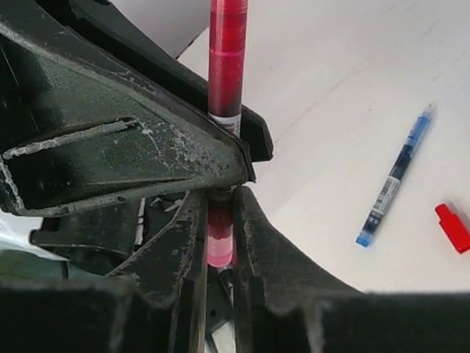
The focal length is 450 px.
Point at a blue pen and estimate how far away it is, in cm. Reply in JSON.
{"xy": [422, 124], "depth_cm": 35.0}
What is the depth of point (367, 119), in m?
0.387
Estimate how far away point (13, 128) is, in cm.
14.3
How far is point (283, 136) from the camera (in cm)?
43.8
